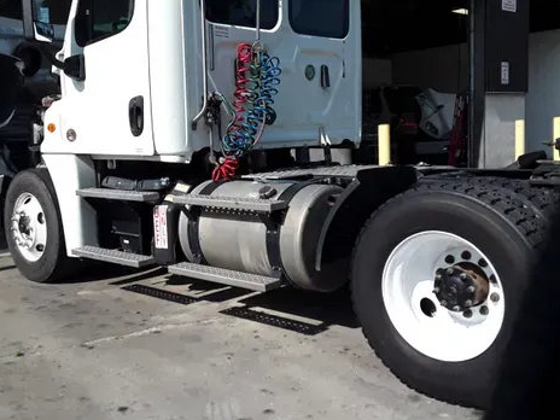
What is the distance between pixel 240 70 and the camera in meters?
5.21

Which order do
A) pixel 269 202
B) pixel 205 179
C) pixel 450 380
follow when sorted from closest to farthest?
pixel 450 380
pixel 269 202
pixel 205 179

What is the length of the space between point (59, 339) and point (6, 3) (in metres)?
12.5

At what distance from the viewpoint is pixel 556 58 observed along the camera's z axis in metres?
18.6

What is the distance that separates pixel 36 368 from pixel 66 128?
2355 mm

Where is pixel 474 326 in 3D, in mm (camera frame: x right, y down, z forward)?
(1034, 618, 3718)

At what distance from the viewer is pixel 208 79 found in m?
5.05

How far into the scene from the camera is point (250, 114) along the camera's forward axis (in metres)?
5.29

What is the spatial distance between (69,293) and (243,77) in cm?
262

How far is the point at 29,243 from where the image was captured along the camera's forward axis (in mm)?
6644

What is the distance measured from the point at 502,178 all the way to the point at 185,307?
2.81 m

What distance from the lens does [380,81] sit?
2723 centimetres

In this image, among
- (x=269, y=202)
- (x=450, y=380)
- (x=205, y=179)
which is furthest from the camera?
(x=205, y=179)

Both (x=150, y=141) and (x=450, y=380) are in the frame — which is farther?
(x=150, y=141)

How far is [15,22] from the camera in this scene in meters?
7.80

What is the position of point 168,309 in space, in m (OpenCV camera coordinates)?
(-0.91, 0.81, 5.64)

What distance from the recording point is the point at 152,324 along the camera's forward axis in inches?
206

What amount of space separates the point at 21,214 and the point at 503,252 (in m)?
4.89

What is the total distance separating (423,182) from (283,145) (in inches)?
75.4

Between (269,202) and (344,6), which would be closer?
(269,202)

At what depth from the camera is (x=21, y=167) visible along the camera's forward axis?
7.83 m

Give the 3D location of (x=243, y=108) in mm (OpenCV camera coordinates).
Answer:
(-283, -784, 5265)

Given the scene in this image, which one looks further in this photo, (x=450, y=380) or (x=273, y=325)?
(x=273, y=325)
